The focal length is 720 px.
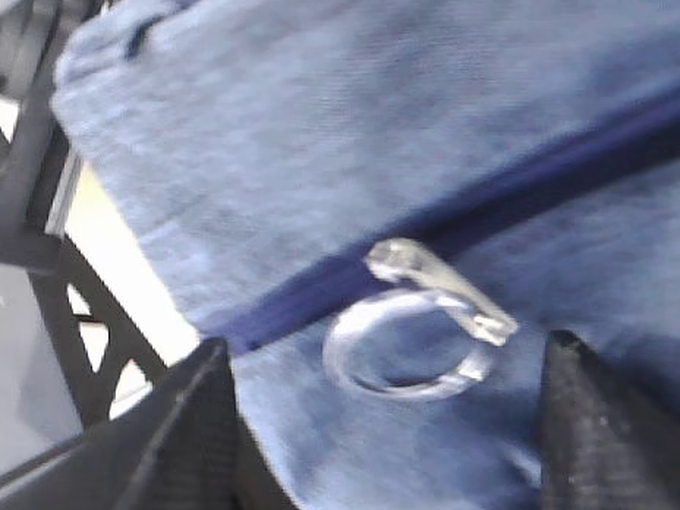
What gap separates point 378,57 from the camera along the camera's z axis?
103 mm

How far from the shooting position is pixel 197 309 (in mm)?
131

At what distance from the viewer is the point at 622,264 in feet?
0.348

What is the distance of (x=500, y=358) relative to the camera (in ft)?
0.389

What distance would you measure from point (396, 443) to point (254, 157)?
56 millimetres

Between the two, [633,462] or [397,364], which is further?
[397,364]

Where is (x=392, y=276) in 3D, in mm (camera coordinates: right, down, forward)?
(8, 3, 116)

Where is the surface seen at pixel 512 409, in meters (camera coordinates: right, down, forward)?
(0.029, 0.026, 0.121)

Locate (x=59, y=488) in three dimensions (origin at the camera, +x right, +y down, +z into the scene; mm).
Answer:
(-29, 24, 78)

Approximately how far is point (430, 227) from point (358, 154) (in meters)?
0.017

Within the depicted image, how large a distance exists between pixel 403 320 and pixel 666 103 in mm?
52

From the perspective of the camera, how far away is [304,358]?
131 mm

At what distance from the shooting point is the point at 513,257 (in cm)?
11.2

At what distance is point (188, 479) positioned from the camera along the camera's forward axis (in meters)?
0.095

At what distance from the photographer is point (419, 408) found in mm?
127

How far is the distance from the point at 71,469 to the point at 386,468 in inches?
2.45

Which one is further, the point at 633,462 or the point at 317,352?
the point at 317,352

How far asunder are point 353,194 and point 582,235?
1.41 inches

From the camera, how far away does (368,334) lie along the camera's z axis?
0.123m

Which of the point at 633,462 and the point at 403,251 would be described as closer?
the point at 633,462
